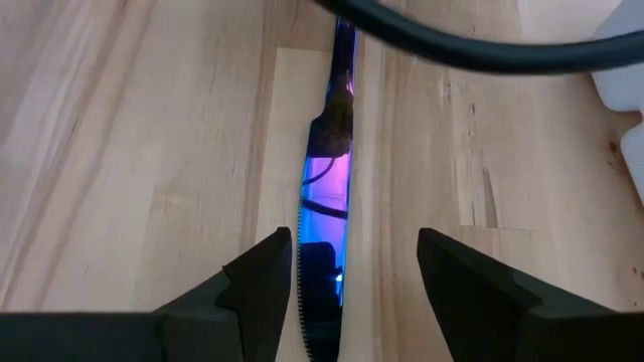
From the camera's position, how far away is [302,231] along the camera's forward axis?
0.131 m

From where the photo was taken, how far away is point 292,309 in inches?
5.01

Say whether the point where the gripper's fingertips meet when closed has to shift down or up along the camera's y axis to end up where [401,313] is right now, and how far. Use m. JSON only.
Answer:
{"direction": "down", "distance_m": 0.034}

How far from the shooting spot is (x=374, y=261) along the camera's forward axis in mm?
135

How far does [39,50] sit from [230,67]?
0.282 ft

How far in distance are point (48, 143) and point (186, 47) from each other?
7.2 centimetres

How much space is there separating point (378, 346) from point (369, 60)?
0.426 ft

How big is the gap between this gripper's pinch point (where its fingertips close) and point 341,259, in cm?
2.4

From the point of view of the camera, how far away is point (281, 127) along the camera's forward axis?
0.148m

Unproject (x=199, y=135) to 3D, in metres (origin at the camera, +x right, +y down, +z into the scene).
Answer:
(-0.054, -0.021, 0.144)

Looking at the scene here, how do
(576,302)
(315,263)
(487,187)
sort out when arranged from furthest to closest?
(487,187) → (315,263) → (576,302)

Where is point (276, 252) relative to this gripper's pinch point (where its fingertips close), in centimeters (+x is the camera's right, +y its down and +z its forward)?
(-2.3, -0.1, -2.4)

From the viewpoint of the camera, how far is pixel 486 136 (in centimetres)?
15.7

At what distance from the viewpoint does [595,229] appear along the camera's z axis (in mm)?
148

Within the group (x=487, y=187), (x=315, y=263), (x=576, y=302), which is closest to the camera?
(x=576, y=302)

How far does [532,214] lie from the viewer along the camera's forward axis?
0.485ft

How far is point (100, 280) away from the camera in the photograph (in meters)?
0.124

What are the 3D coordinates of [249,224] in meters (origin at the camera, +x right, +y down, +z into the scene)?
(-0.030, 0.017, 0.135)

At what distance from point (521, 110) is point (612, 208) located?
0.062m

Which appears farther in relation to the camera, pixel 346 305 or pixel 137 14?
pixel 137 14

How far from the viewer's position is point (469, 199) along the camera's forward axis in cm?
14.7

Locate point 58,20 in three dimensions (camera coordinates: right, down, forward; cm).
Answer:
(-12.4, -7.7, 15.3)

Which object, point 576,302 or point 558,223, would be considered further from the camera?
point 558,223

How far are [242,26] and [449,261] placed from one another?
0.145 meters

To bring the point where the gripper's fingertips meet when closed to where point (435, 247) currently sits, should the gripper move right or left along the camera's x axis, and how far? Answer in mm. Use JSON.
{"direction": "right", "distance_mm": 21}

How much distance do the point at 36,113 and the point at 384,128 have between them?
15.3 cm

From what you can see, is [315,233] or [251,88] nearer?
[315,233]
